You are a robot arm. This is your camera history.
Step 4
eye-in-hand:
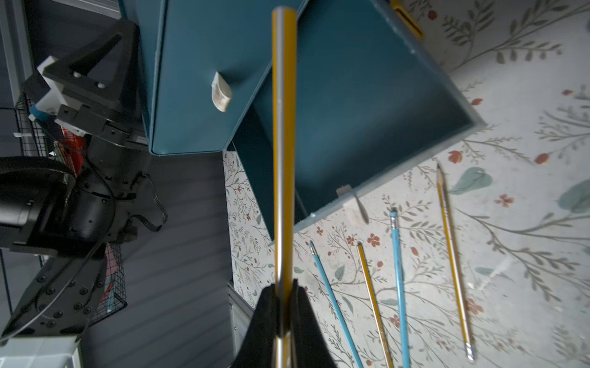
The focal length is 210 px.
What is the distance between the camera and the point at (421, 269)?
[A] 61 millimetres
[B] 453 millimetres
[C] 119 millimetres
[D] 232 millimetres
D
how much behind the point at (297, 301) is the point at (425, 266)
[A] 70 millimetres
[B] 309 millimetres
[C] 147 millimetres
C
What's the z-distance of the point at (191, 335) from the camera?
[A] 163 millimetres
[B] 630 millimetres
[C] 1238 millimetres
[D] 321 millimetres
B
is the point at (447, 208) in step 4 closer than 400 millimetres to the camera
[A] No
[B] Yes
B
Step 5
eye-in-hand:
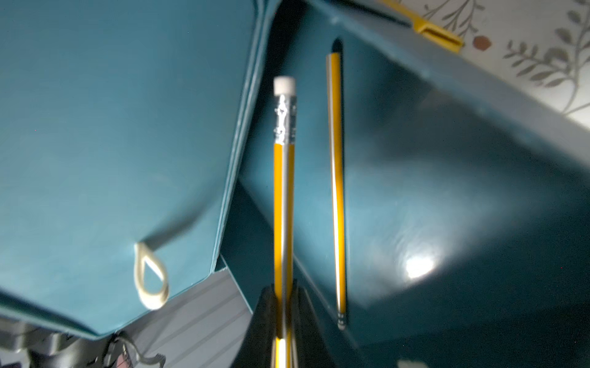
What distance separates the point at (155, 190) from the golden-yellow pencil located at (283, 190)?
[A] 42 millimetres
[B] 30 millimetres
A
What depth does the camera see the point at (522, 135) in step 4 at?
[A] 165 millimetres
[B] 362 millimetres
A
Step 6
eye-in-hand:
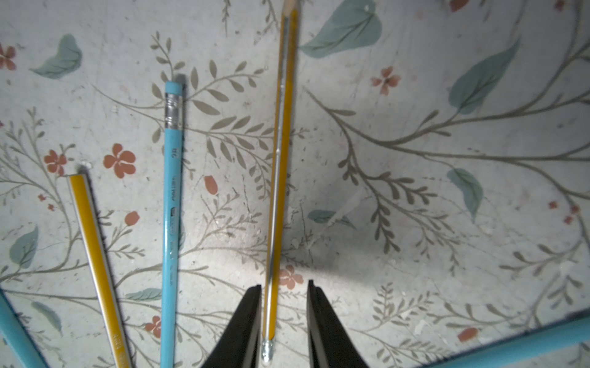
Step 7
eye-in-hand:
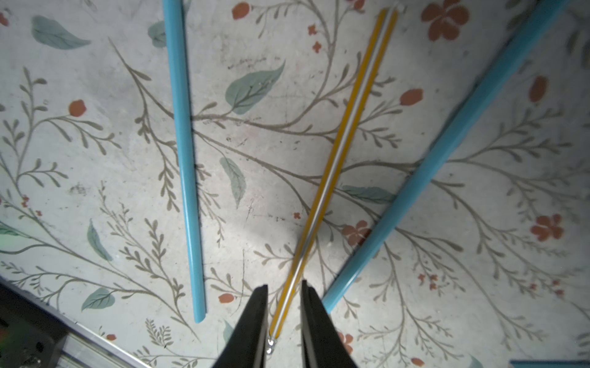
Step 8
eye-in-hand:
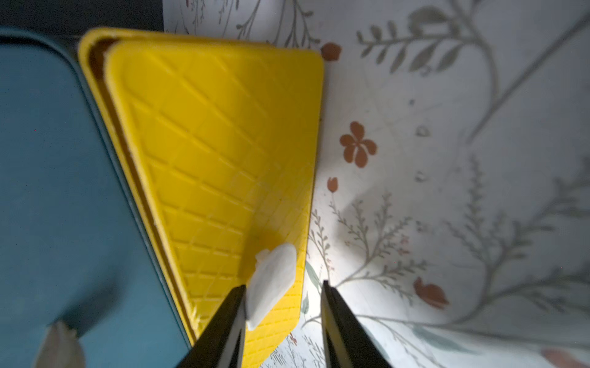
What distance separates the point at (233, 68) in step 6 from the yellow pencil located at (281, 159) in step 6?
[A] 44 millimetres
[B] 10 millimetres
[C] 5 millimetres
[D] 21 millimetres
A
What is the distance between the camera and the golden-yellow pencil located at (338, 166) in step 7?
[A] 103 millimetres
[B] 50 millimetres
A
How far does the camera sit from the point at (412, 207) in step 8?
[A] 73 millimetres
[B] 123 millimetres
A
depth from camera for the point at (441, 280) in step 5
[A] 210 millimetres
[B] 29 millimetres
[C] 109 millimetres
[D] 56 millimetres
C
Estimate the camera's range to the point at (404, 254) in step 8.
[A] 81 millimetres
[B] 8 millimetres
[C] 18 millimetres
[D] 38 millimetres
A
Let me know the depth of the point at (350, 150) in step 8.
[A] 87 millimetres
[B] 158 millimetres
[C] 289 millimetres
A
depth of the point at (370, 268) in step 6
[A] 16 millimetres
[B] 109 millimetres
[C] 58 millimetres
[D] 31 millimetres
B
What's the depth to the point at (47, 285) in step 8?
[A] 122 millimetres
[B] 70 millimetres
B
